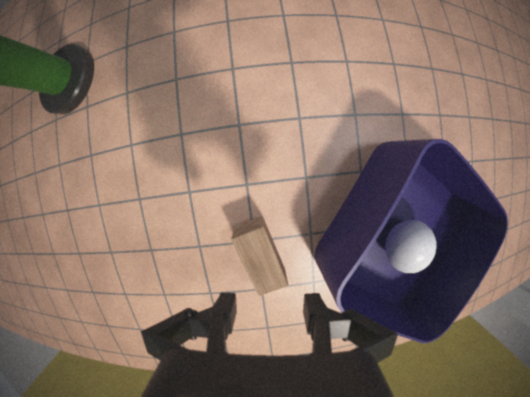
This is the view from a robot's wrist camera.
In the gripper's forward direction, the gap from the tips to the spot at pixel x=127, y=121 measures 10.0 cm.
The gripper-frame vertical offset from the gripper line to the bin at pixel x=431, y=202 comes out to 4.5 cm up.
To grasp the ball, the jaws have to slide right.
